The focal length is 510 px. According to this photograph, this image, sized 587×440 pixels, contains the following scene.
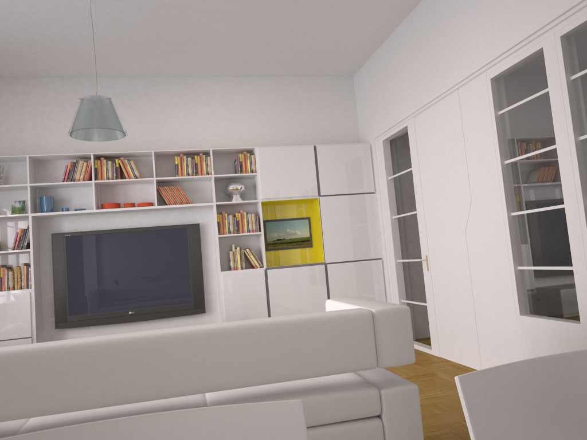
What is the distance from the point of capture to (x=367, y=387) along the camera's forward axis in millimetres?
2269

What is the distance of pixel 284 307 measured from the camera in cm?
601

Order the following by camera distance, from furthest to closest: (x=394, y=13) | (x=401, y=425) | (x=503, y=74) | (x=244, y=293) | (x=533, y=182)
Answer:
(x=244, y=293), (x=394, y=13), (x=503, y=74), (x=533, y=182), (x=401, y=425)

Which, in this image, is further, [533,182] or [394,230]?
[394,230]

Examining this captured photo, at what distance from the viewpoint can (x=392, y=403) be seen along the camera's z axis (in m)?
2.24

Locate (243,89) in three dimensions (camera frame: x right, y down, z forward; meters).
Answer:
(-0.65, -1.56, 6.60)

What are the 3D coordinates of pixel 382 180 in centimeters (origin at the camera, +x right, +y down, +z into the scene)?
(108, -35, 618)

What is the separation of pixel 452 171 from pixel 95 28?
12.1 ft

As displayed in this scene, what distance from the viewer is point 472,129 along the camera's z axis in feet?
14.0

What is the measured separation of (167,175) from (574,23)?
453 cm

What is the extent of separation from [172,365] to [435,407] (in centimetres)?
220

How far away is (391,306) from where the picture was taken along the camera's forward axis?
2.32m

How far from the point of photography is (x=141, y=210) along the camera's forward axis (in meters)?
5.92

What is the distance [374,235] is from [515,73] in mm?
2978

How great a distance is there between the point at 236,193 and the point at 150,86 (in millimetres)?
1745

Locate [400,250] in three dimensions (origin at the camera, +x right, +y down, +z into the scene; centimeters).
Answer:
(126, 48, 601)

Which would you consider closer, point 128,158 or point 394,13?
point 394,13

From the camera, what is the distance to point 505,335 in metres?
4.01

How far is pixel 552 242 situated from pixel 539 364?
3.05 meters

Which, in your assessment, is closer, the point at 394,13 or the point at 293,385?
the point at 293,385

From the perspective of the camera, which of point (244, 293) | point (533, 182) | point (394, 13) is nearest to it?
point (533, 182)

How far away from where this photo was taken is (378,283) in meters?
6.29

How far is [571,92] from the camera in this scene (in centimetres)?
323
